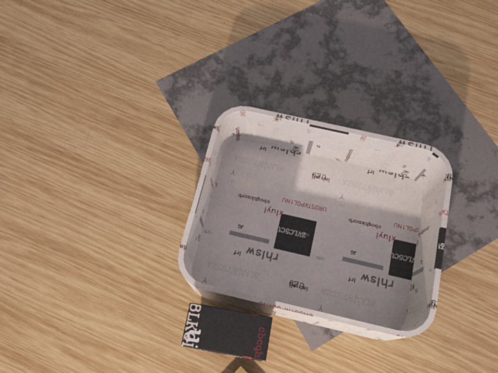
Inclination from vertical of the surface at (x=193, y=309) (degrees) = 89
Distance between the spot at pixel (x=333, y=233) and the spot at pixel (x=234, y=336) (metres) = 0.179
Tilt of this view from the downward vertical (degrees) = 18
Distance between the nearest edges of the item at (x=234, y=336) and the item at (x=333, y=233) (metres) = 0.012
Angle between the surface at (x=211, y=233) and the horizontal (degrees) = 0
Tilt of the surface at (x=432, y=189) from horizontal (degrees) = 90
